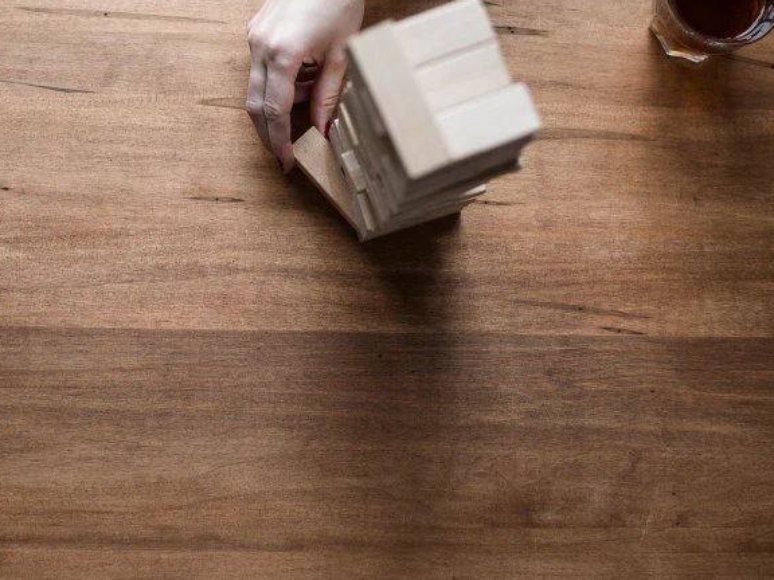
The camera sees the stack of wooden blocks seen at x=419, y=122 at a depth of 16.8 inches.
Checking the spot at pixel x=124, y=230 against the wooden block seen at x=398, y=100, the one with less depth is the wooden block seen at x=398, y=100.
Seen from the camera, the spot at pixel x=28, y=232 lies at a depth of 24.5 inches.
